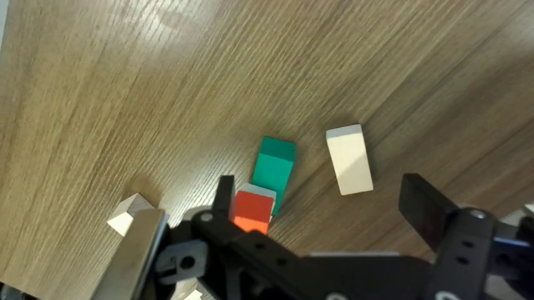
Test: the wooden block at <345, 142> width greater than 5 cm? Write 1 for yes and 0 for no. 0
